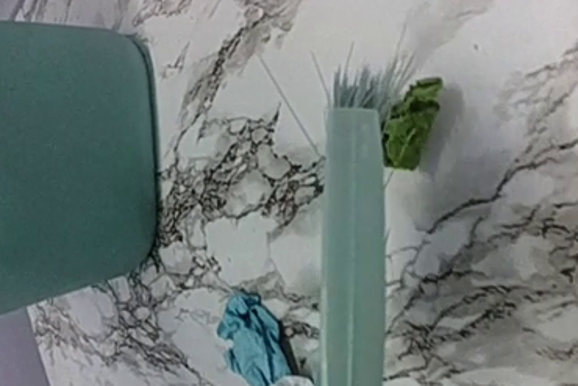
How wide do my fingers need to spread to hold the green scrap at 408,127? 1.8 centimetres
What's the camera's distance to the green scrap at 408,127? 20.4 centimetres
